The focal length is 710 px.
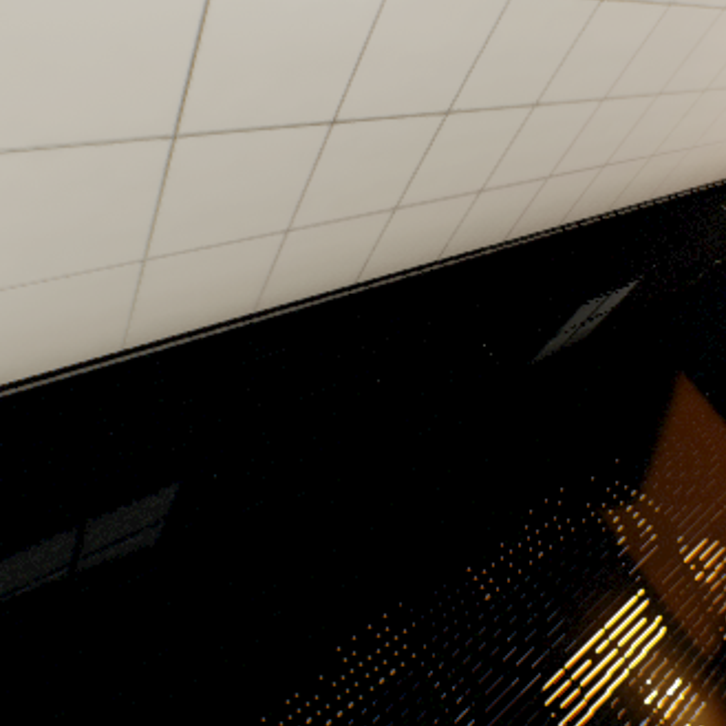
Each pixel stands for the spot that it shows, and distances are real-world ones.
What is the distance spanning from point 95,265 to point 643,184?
338 cm

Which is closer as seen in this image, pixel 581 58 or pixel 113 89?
pixel 113 89

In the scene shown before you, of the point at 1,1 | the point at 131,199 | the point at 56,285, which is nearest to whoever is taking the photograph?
the point at 1,1

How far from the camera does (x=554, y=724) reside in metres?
2.51

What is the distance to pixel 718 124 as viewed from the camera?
13.3 ft

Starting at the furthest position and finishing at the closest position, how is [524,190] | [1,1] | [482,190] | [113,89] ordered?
[524,190]
[482,190]
[113,89]
[1,1]

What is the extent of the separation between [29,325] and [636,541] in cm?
242

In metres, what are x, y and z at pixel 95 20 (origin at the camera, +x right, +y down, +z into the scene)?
(-0.55, -0.72, 1.46)

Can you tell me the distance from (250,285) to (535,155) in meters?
1.40

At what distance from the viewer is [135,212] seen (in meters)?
2.04

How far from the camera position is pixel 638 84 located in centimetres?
301

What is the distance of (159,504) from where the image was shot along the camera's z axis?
2471 millimetres

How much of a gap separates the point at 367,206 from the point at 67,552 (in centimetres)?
145

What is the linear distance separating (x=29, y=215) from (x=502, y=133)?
1.73 meters

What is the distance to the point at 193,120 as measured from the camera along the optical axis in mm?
1838

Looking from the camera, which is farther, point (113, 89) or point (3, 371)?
point (3, 371)

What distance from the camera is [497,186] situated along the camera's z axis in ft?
10.2

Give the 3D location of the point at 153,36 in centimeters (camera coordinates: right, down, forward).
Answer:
(-47, -74, 156)

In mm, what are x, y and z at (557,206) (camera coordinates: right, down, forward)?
(1077, -872, 3706)

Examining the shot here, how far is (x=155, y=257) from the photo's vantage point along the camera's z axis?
2261 mm

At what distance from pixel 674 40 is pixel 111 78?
2.45 meters

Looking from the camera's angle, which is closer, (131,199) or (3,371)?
(131,199)

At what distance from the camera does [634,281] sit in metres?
4.08
